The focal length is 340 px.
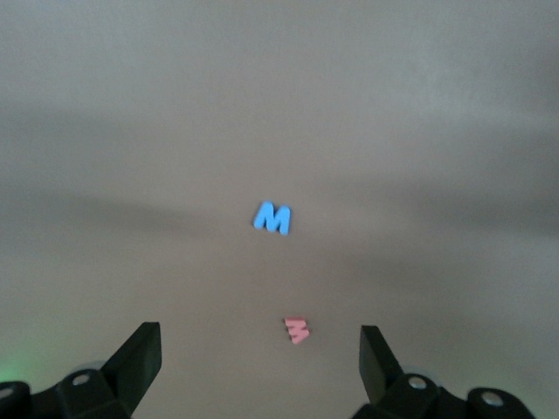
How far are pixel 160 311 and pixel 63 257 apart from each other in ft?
0.411

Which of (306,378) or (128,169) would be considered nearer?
(128,169)

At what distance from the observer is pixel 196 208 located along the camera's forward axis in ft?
1.219

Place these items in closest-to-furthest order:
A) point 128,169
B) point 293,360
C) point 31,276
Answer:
point 128,169, point 31,276, point 293,360

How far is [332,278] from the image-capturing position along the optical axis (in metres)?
0.411

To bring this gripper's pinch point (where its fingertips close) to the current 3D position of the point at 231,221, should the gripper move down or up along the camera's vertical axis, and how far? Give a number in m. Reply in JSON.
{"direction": "up", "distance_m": 0.053}

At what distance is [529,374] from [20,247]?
0.684m

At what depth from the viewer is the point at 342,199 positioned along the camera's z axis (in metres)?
0.378

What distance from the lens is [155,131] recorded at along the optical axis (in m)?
0.342

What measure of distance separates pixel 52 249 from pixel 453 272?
1.555 ft

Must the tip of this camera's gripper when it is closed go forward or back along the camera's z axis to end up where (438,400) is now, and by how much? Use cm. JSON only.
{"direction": "back", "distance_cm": 6.6}

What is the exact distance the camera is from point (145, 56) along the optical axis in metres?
0.320

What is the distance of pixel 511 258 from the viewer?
1.364ft

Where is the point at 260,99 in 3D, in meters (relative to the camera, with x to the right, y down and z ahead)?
(-0.022, -0.114, 0.339)

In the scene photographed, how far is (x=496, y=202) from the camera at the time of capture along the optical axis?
390 mm

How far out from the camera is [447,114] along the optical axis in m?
0.353

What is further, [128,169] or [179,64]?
[128,169]

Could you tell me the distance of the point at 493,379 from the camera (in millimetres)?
480

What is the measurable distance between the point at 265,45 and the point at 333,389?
0.441 meters

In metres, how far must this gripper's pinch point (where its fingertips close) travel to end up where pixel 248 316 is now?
0.267

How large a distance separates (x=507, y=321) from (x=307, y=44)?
0.432m

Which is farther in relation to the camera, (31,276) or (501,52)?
(31,276)

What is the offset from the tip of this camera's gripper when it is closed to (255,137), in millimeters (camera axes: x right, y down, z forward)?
(-17, -141, 186)

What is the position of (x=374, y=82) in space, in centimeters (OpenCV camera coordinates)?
(9.3, -13.2, 33.9)

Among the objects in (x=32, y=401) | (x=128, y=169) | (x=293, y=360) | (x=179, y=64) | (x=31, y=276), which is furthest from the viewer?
(x=293, y=360)

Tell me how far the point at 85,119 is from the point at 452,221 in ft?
1.357

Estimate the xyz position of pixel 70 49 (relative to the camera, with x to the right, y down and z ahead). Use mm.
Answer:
(-198, -154, 314)
